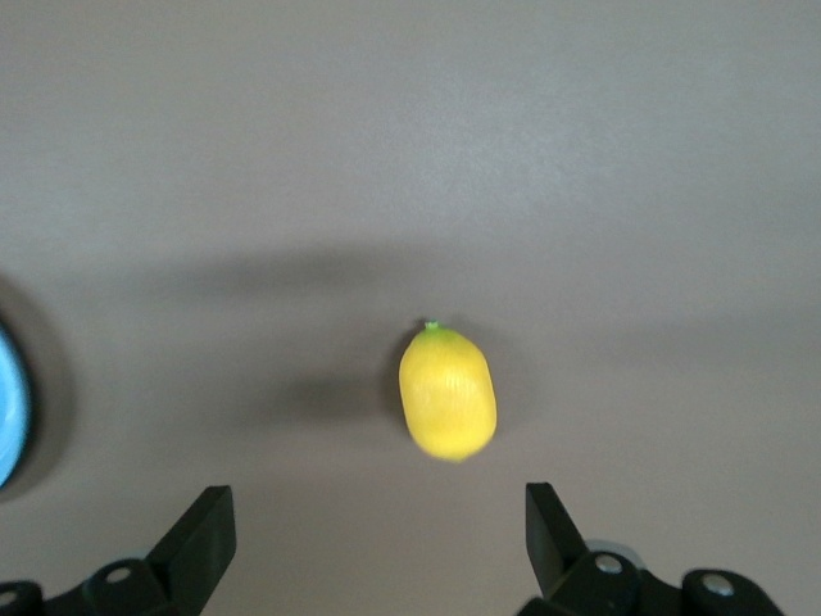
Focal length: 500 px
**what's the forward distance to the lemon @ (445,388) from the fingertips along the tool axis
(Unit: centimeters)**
14 centimeters.

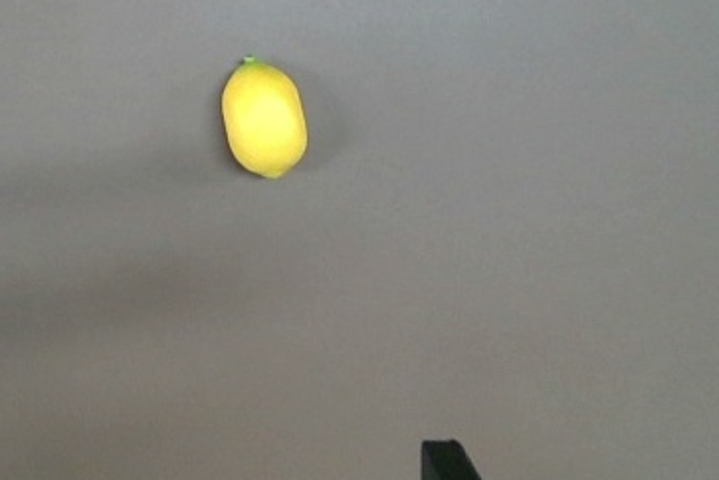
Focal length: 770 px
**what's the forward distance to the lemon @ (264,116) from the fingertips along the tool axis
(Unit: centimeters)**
40 centimeters.

